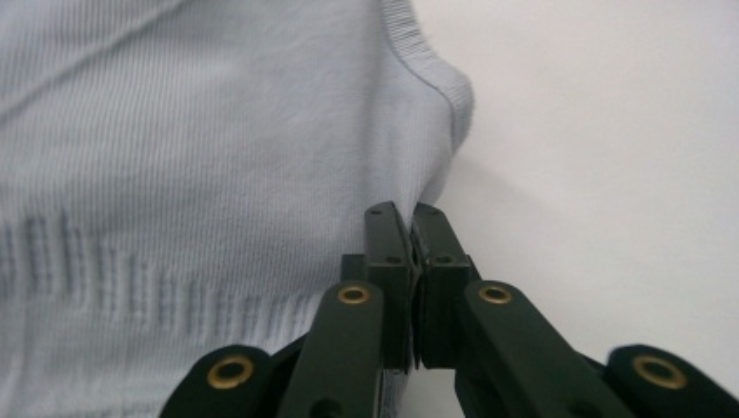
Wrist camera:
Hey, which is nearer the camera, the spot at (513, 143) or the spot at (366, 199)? Should be the spot at (366, 199).
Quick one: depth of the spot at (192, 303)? 5.0 in from the camera.
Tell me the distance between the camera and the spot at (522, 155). That's 7.3 in.
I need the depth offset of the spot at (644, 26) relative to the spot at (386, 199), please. It's 4.5 in deeper.
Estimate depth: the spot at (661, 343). Looks like 5.1 in.
